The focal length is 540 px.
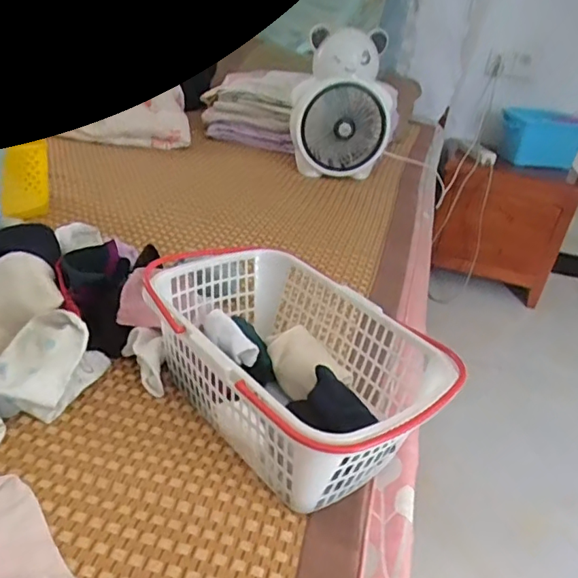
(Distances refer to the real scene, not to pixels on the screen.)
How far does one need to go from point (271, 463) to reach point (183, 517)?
3.21 inches

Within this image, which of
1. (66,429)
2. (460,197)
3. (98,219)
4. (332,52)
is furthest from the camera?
(460,197)

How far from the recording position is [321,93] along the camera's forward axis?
3.971 feet

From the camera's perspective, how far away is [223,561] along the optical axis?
0.406 metres

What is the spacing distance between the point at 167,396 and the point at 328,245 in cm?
46.2

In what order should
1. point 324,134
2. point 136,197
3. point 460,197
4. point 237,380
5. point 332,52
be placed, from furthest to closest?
point 460,197
point 324,134
point 332,52
point 136,197
point 237,380

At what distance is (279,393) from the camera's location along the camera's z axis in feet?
1.890

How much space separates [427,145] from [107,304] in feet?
4.009

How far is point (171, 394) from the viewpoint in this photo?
1.831ft

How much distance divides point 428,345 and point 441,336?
147.0cm

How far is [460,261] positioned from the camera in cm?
192.0

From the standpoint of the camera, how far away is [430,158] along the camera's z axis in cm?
155.3

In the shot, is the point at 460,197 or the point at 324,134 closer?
the point at 324,134

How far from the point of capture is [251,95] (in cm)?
140.2

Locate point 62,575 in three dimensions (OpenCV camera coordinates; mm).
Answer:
(-155, 197, 374)

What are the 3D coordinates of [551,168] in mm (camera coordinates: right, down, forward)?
(937, -430, 1940)

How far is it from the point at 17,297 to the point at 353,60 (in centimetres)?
89.7

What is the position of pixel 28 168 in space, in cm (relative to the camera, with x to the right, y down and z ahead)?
(-40.8, -18.9, 85.4)

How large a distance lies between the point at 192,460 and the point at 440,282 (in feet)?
5.177

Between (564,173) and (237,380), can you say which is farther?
(564,173)

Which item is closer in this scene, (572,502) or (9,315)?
(9,315)

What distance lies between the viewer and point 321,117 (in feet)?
4.187

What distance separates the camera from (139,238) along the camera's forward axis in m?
0.871
